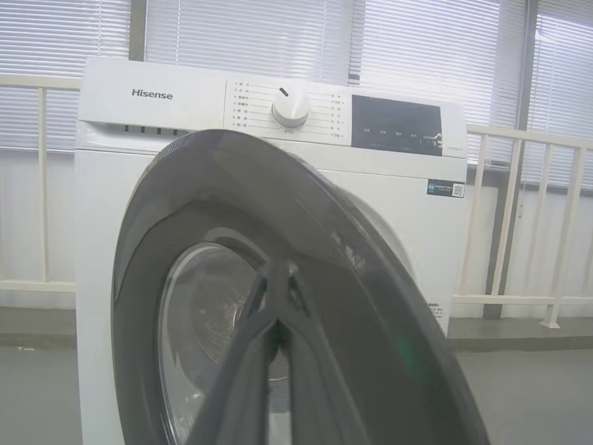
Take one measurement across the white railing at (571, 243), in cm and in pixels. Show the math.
Actual size ≈ 74.6 cm
Opposite edges: (567, 304), (580, 139)
Size in pixels = √((580 − 567)² + (304 − 139)²) = 166 px
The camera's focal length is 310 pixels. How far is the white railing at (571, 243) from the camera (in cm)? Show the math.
Distance from the camera = focal length × actual size / size in pixels = 310 × 74.6 / 166 = 139.3 cm
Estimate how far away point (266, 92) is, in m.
0.436
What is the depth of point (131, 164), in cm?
41.2
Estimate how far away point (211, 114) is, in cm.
42.5
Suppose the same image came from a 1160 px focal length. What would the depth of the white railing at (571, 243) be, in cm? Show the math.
Distance from the camera = focal length × actual size / size in pixels = 1160 × 74.6 / 166 = 521.3 cm
